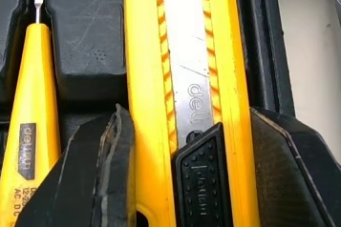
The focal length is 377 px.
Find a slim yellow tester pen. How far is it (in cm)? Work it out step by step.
Position in the image: (25, 153)
Opposite edges: (8, 130), (59, 139)
Size in the image = sqrt((59 - 8)^2 + (139 - 130)^2) = 52 px
Real size ≈ 1.4 cm
Distance = focal length * real size / size in the image = 377 * 1.4 / 52 = 10.1 cm
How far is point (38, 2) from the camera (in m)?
0.12
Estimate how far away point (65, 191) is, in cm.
6.5
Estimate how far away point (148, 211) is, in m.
0.09
